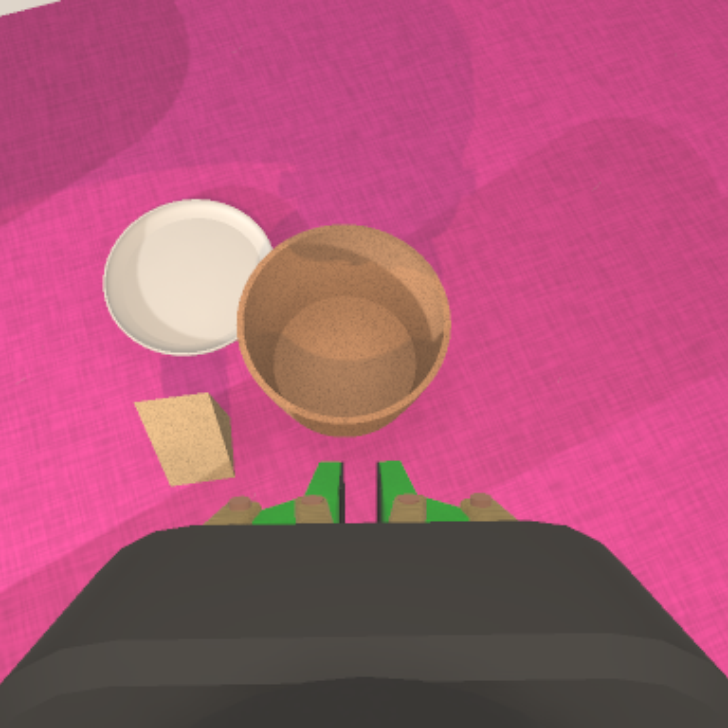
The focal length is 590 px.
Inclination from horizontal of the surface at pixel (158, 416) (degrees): 58°
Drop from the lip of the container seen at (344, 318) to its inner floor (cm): 8.9 centimeters
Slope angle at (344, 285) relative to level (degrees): 84°
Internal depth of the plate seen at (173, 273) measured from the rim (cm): 1.0 centimeters
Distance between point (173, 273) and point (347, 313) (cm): 14.6 centimeters
